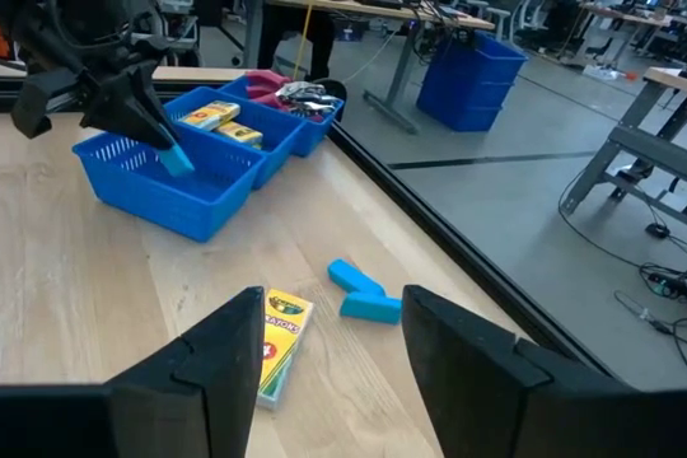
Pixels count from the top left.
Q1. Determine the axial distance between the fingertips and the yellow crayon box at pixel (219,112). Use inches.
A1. 16.6 inches

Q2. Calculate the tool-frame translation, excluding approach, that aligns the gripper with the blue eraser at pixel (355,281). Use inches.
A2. 1.8 inches to the right; 4.6 inches down

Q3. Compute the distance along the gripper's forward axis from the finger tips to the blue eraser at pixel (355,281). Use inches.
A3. 9.2 inches

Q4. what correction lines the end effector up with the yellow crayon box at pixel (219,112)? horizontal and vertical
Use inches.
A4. 4.0 inches to the left; 0.6 inches up

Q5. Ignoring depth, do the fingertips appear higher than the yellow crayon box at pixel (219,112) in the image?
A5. no

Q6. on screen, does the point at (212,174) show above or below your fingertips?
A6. above

